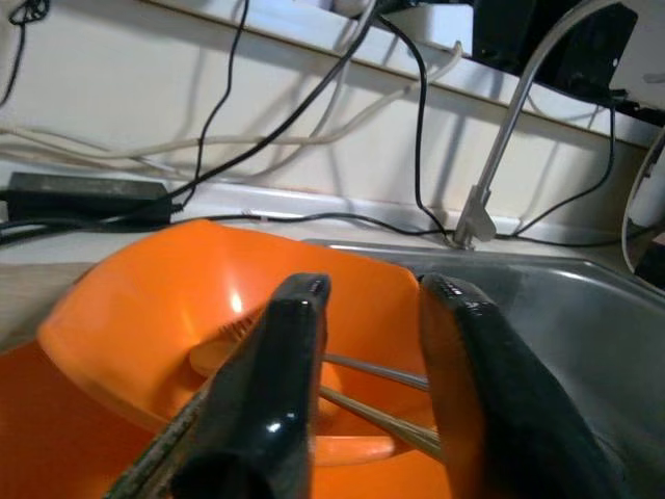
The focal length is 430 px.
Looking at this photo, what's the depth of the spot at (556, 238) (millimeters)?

755 mm

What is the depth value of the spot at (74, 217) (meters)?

0.375 m

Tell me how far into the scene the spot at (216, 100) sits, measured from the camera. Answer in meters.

0.438 m

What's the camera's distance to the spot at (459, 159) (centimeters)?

60.8 cm

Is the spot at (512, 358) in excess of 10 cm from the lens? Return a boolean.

False

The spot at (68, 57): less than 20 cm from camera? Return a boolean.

False

